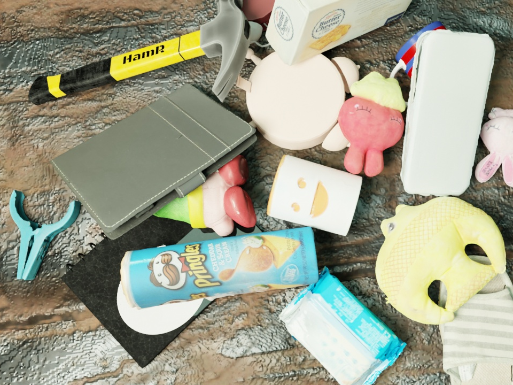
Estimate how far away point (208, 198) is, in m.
0.564
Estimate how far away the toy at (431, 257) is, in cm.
62.4
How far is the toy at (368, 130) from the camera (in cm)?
62.7
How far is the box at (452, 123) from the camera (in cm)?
62.5
